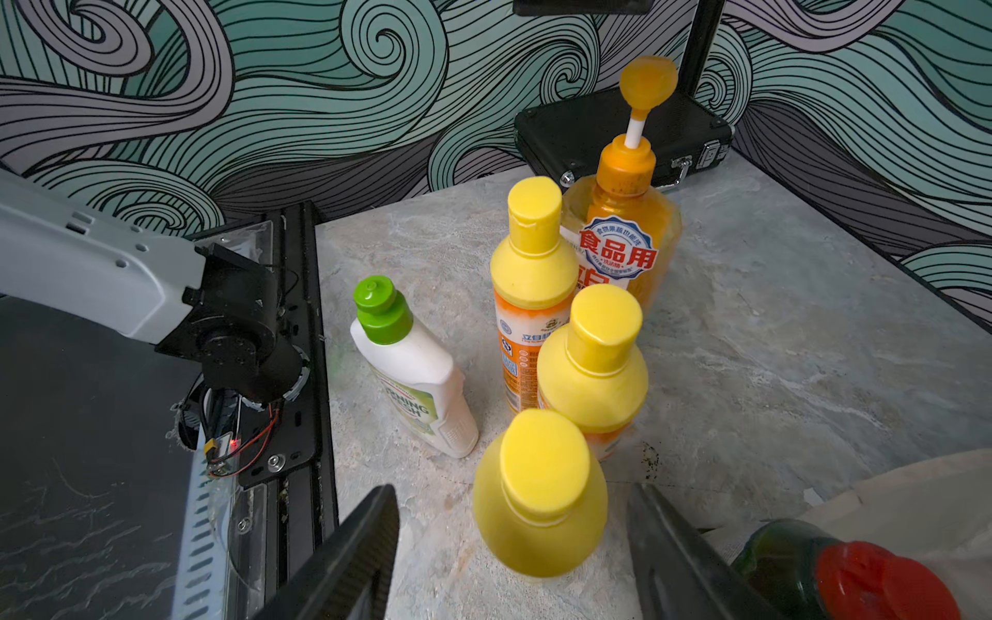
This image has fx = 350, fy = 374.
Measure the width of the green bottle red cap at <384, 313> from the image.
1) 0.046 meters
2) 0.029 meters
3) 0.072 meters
2)
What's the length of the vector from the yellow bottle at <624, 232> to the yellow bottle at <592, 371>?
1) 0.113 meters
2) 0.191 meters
1)
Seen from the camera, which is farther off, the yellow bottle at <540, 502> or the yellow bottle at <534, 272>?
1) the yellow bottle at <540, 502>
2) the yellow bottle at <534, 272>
2)
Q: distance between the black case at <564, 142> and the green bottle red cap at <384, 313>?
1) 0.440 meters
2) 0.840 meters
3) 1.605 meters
1)
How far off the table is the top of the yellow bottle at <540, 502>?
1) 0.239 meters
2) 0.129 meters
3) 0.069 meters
1)
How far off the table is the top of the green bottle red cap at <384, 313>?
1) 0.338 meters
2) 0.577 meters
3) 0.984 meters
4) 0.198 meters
4)
